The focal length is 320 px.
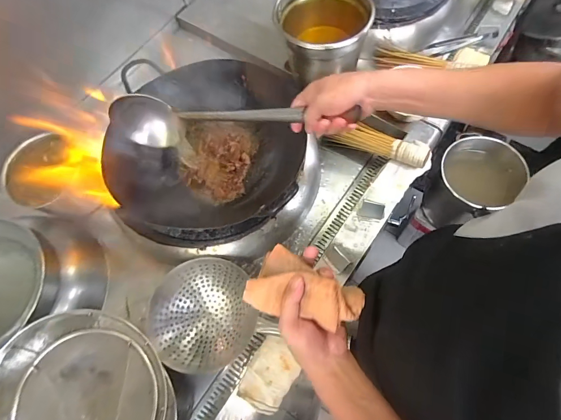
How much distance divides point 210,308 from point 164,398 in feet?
0.723

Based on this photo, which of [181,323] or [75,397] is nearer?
[75,397]

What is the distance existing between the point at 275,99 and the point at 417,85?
44.3 centimetres

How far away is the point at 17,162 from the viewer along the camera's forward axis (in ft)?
2.722

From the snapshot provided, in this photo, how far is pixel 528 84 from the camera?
367 mm

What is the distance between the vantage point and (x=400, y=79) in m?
0.413

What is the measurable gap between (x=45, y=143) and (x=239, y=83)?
20.16 inches

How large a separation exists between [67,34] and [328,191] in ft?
2.798

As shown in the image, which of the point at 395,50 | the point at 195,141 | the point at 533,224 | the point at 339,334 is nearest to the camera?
the point at 533,224

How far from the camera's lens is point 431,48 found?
92.6 cm

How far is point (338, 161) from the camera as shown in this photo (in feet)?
2.863

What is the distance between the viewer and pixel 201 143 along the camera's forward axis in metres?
0.810

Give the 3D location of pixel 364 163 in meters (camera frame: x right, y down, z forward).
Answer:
(0.235, -0.127, 0.864)

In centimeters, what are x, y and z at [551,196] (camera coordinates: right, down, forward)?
(21.8, -1.1, 23.5)

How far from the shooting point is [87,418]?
0.591m

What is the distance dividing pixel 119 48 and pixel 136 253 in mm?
640

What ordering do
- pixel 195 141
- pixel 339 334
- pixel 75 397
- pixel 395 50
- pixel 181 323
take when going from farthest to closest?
pixel 395 50 → pixel 195 141 → pixel 181 323 → pixel 75 397 → pixel 339 334

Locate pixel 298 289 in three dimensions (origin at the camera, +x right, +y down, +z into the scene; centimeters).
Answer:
(2.4, 9.7, 38.8)

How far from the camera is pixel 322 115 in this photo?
1.510 feet

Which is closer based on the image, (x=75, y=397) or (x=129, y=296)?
(x=75, y=397)

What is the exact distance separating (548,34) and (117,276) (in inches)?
68.93

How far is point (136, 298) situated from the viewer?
0.803 m

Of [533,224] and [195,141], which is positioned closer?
[533,224]
